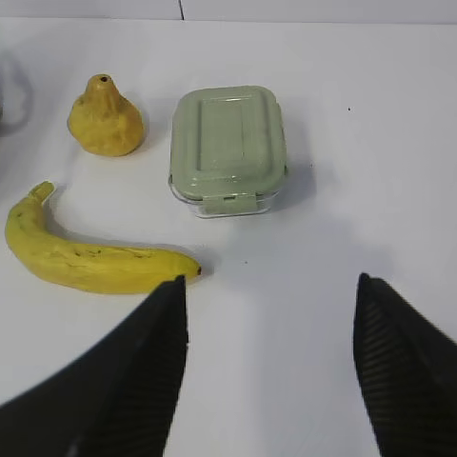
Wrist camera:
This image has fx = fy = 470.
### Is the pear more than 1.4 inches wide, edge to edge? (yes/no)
Yes

